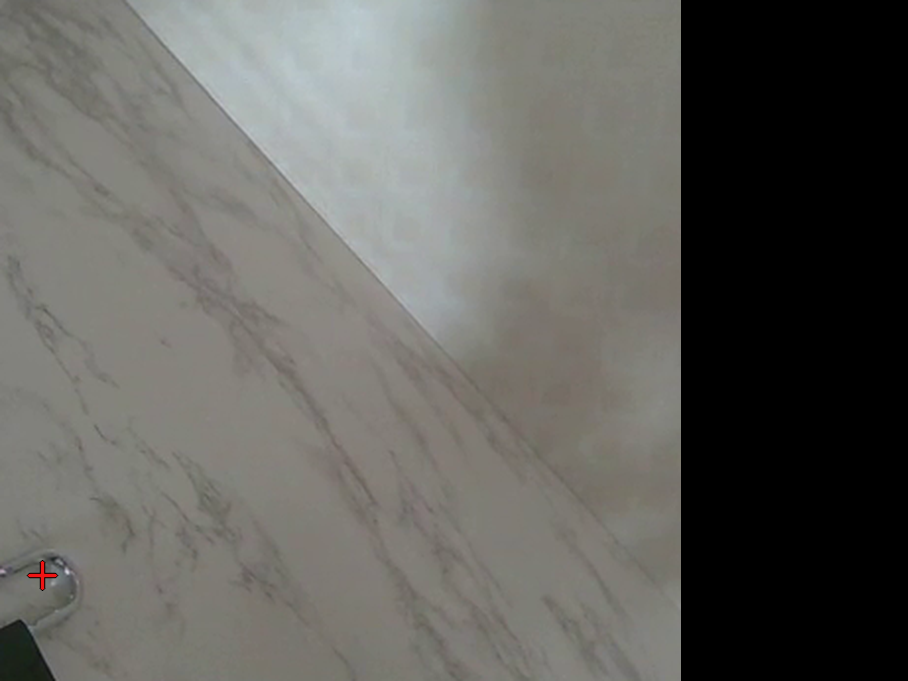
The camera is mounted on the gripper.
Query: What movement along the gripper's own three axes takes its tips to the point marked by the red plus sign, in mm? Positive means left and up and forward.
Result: [+96, -167, +112]
